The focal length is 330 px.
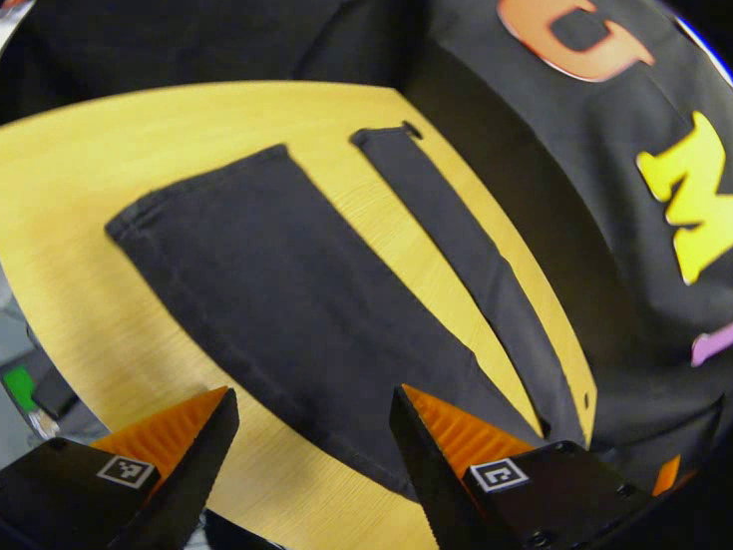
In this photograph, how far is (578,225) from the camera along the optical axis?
23.35 inches

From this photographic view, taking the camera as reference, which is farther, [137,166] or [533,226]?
[533,226]

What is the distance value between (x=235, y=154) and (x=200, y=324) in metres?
0.162

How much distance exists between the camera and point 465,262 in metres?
0.386

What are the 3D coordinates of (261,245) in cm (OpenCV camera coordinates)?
(-7.1, -2.3, 20.8)

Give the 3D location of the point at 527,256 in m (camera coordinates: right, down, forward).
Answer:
(0.350, -0.044, 0.636)

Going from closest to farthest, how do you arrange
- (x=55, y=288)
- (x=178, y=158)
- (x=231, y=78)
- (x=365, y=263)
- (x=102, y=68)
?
(x=55, y=288) → (x=178, y=158) → (x=365, y=263) → (x=102, y=68) → (x=231, y=78)

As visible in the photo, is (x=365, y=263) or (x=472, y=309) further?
(x=472, y=309)

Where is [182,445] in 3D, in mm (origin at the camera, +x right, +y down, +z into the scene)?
(-57, 64, 77)

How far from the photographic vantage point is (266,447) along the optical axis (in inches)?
5.94

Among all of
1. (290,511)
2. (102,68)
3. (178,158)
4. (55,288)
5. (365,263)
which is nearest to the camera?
(55,288)

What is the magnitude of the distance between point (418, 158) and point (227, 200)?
12.49 inches

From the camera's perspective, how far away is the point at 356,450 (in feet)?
0.600

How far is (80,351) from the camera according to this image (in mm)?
106

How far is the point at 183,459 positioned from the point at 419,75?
0.802 m

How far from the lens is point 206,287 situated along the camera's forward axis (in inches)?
6.65

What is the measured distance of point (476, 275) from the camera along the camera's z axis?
39.2cm

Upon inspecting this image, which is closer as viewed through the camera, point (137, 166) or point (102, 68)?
point (137, 166)

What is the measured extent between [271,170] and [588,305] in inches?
31.06

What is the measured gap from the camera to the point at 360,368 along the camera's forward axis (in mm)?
217

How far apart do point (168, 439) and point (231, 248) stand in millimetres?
142

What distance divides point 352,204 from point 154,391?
0.797 feet

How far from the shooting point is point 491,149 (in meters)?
0.619
